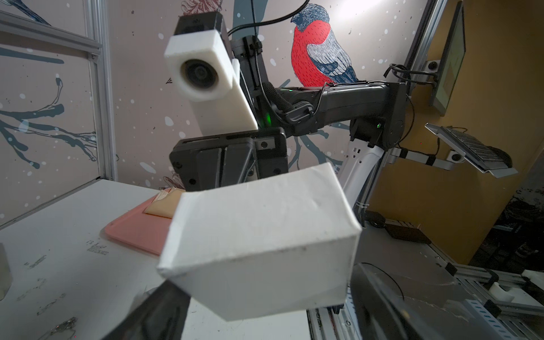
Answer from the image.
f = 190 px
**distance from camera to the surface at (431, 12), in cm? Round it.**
59 cm

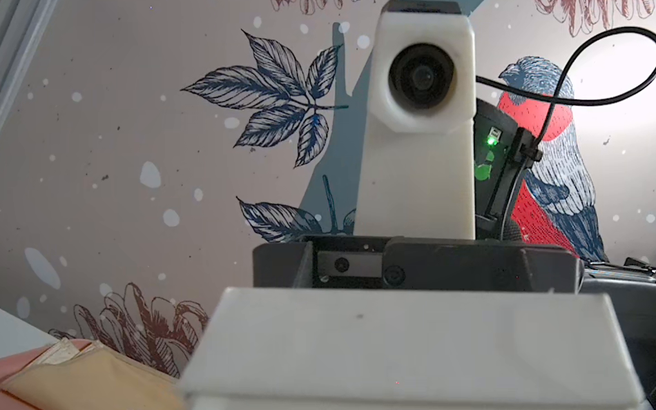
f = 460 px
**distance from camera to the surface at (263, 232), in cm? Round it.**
72 cm

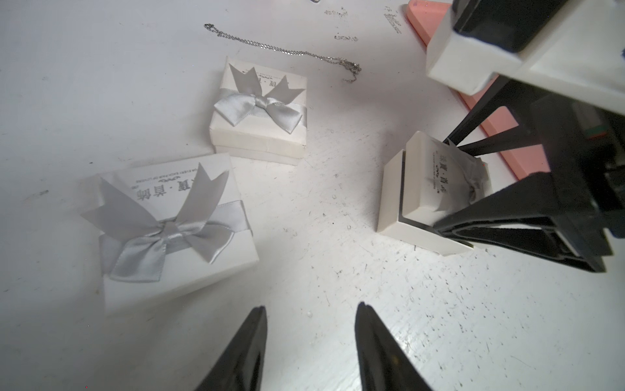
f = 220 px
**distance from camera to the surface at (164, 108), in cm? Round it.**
19 cm

